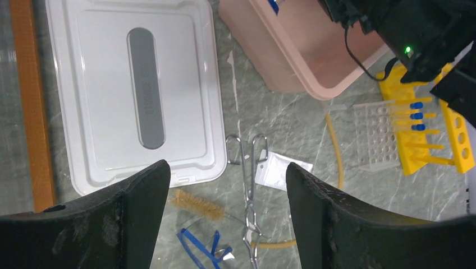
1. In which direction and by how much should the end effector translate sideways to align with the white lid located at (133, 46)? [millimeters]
Something like 141 millimeters to the left.
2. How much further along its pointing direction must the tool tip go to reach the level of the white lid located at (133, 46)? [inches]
About 8.9 inches, forward only.
